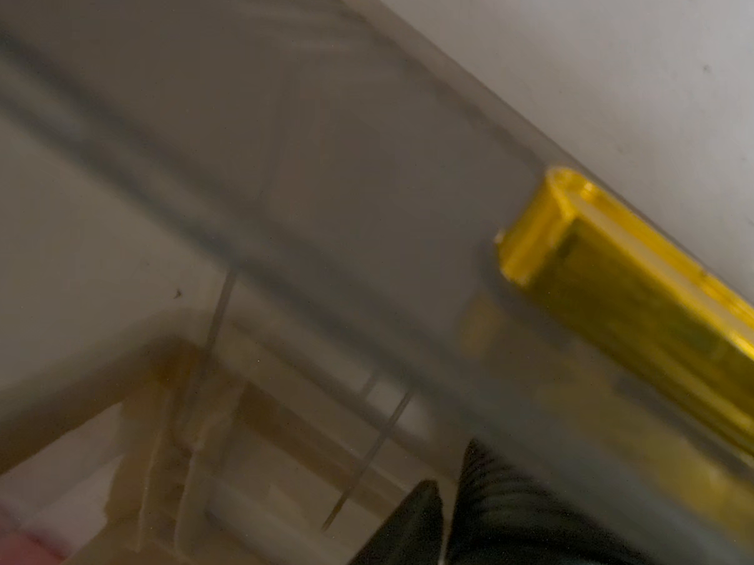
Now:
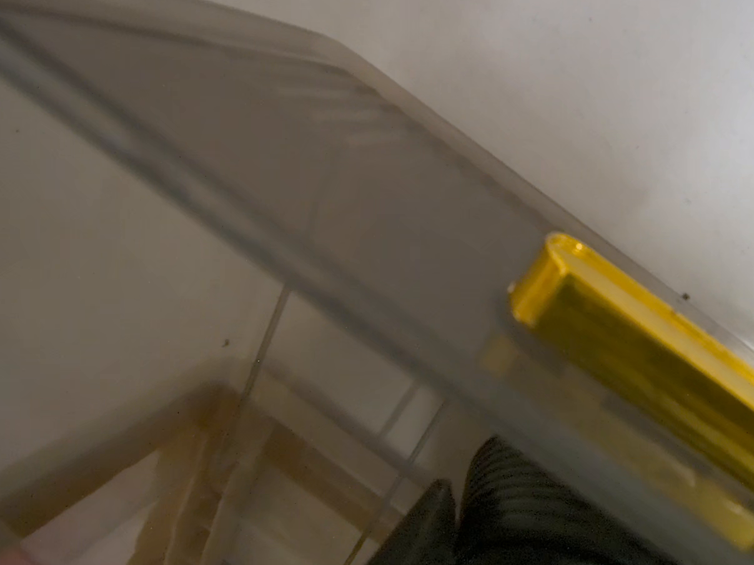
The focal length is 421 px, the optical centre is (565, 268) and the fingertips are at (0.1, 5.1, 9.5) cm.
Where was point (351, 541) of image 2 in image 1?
[331, 501]
